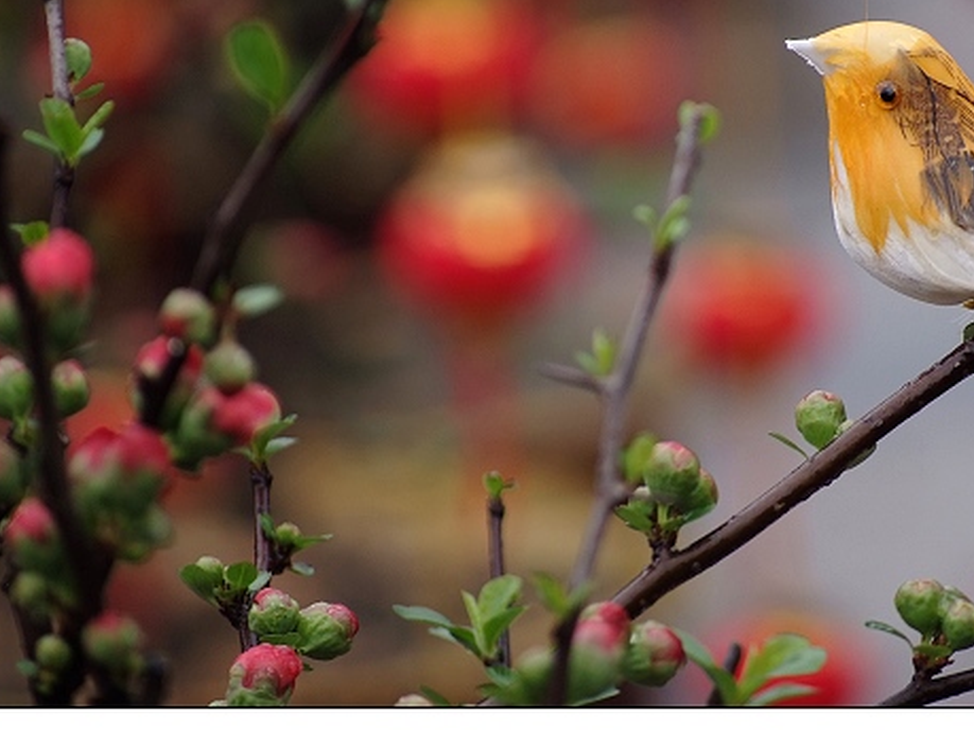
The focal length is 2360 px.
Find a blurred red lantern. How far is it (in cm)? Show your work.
Pixel: (478, 228)
Edge pixels: (385, 268), (567, 189)
Size in pixels = √((567 - 385)² + (268 - 189)²) = 198 px
True size ≈ 8.1 cm
Distance = focal length × true size / size in pixels = 2360 × 8.1 / 198 = 96.5 cm
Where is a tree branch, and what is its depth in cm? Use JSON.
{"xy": [883, 423], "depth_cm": 42.6}
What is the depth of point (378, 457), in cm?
115.4
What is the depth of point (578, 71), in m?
1.123
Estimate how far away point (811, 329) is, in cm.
99.7
